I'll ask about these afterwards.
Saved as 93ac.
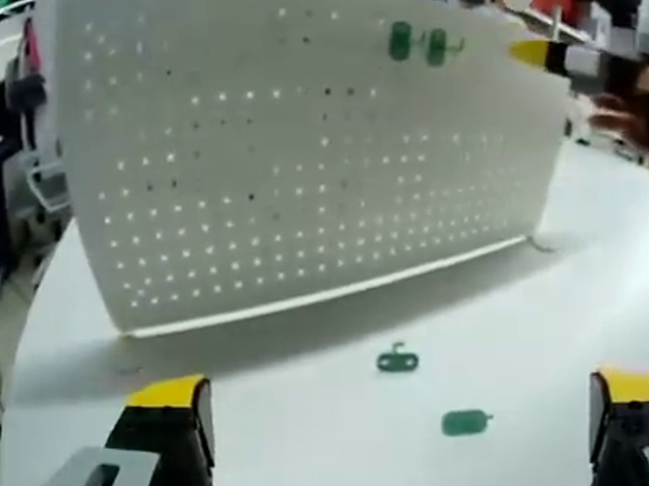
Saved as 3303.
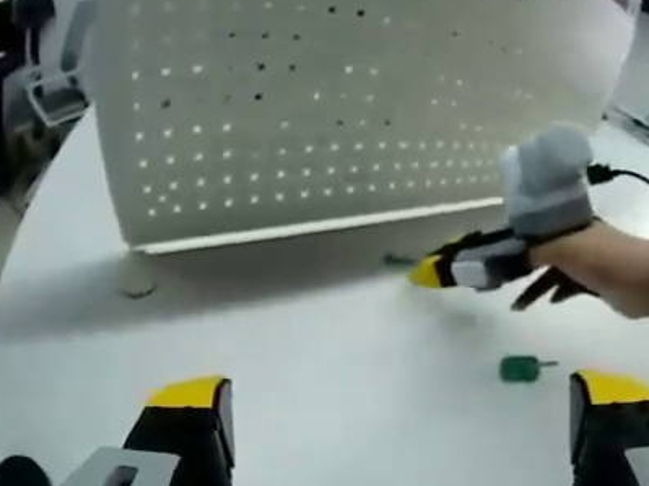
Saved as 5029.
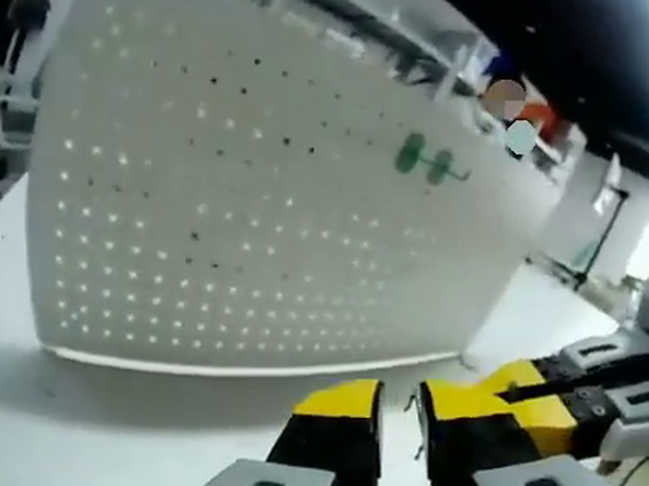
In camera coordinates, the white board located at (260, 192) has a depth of 30.1 cm.
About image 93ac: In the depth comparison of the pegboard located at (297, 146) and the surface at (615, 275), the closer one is the pegboard located at (297, 146).
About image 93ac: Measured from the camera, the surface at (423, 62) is 33.5 cm away.
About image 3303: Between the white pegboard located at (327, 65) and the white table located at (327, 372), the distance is 25.1 cm.
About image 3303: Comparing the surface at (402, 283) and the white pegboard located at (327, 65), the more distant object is the surface at (402, 283).
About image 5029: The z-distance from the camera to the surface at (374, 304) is 44.0 cm.
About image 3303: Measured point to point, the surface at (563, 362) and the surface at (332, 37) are 37.2 cm apart.
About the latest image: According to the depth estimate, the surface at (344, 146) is 30.9 cm from the camera.
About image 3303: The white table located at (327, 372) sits 26.1 cm from the camera.
